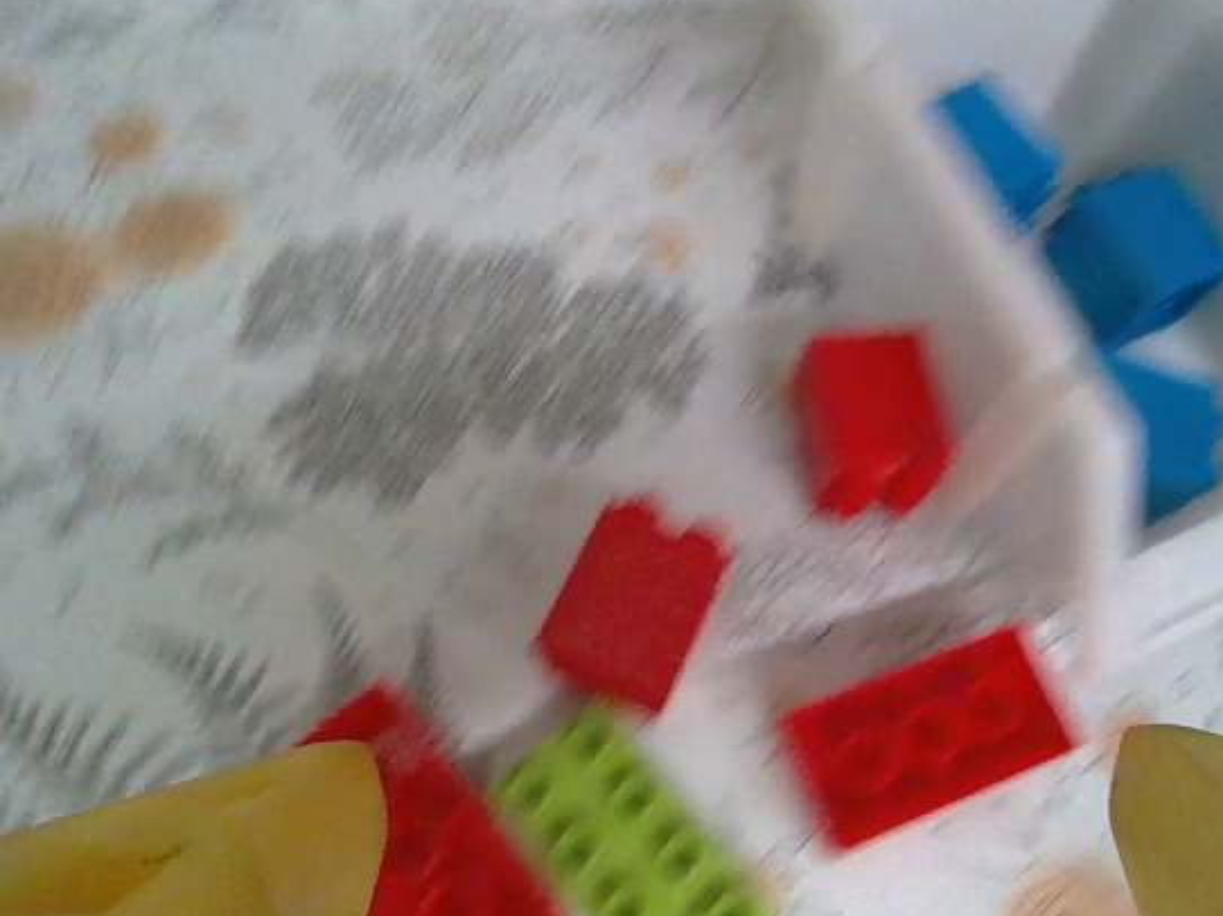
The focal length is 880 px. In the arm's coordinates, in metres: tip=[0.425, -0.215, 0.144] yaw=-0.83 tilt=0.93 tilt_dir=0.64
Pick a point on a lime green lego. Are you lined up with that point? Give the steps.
Lime green lego: at (664, 894)
Where the gripper would land if lowered straight down: (677, 842)
Gap right in the image ≈ -0.002 m
Gap up in the image ≈ -0.011 m
Image right, in the arm's axes = (cos(yaw), sin(yaw)) = (cos(-0.83), sin(-0.83)) = (0.675, -0.738)
Image up, in the arm's axes = (-sin(yaw), cos(yaw)) = (0.738, 0.675)
Move = gap right × image right + gap up × image up = -0.002 × (0.675, -0.738) + (-0.011) × (0.738, 0.675) = (-0.009, -0.006) m
New position = tip + move = (0.425, -0.215) + (-0.009, -0.006) = (0.416, -0.221) m
Distance to move = √((-0.009)² + (-0.006)²) = 0.011 m
Lined up (within 0.02 m)? 0.011 < 0.02, so yes
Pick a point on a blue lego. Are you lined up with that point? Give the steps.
Blue lego: at (1136, 251)
Where the gripper would land if lowered straight down: (677, 842)
Gap right in the image ≈ 0.125 m
Gap up in the image ≈ 0.151 m
Image right, in the arm's axes = (cos(yaw), sin(yaw)) = (cos(-0.83), sin(-0.83)) = (0.675, -0.738)
Image up, in the arm's axes = (-sin(yaw), cos(yaw)) = (0.738, 0.675)
Move = gap right × image right + gap up × image up = 0.125 × (0.675, -0.738) + 0.151 × (0.738, 0.675) = (0.196, 0.010) m
New position = tip + move = (0.425, -0.215) + (0.196, 0.010) = (0.621, -0.205) m
Distance to move = √(0.196² + 0.010²) = 0.196 m
Lined up (within 0.02 m)? 0.196 ≥ 0.02, so no
